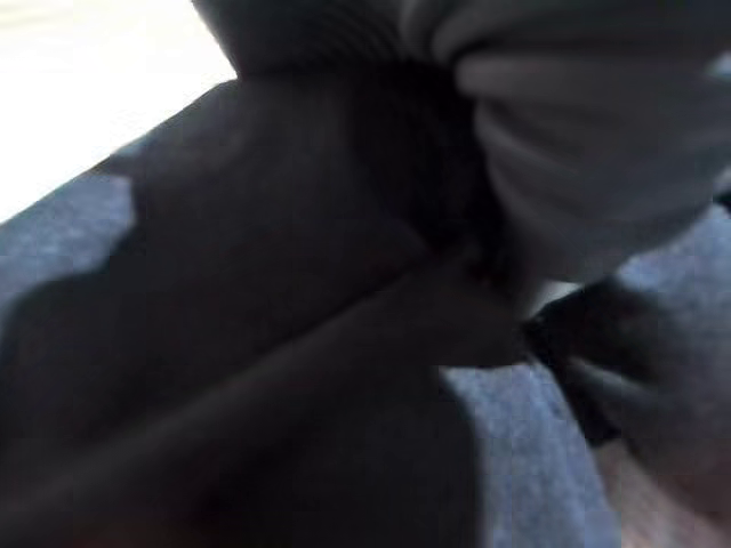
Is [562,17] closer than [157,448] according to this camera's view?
Yes

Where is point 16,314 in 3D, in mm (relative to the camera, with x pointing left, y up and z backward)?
(78, -4, -78)

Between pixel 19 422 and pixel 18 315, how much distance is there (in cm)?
2.3

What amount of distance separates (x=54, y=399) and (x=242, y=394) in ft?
0.125

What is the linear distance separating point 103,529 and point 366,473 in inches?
2.47

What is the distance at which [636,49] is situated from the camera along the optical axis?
35 mm

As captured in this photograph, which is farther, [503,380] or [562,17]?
[503,380]

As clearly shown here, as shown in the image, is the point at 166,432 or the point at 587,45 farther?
the point at 166,432

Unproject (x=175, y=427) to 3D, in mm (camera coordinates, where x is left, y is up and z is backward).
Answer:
(38, -25, -68)

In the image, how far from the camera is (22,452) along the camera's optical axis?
0.071 metres

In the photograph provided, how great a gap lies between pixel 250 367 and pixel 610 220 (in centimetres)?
6.9

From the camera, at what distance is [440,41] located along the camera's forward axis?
49mm

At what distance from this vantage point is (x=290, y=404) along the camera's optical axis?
6.9cm

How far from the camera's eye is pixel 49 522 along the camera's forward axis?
78mm

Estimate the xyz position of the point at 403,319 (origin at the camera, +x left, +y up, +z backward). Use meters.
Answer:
(-0.006, -0.005, -0.073)

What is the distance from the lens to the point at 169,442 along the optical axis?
0.232 ft

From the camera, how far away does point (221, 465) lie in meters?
0.076

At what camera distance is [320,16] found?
7.1 cm

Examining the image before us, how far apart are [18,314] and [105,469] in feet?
0.127

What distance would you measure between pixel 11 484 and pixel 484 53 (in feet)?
0.401

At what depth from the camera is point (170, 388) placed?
72 millimetres
